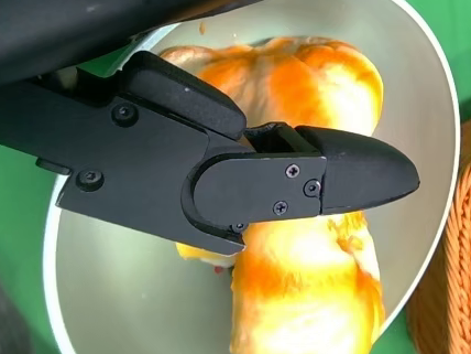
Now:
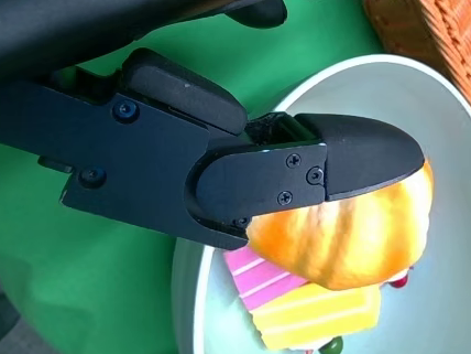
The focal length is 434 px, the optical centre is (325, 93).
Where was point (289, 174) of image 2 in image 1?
moved
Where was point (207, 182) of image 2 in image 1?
on the gripper
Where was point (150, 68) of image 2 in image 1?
on the gripper
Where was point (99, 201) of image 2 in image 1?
on the gripper
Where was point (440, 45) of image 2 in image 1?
[449, 269]
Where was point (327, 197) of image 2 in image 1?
on the gripper
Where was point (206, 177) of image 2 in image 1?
on the gripper
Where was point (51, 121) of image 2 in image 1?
on the gripper
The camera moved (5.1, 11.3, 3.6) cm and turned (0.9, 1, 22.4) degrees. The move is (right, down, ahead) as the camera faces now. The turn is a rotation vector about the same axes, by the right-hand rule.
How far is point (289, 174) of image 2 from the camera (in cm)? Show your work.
Same point in image 1: it moved, so can't triangulate
Depth: about 10.3 cm
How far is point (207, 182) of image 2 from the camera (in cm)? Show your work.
Same point in image 1: it moves with the camera, so can't triangulate
Depth: about 9.8 cm
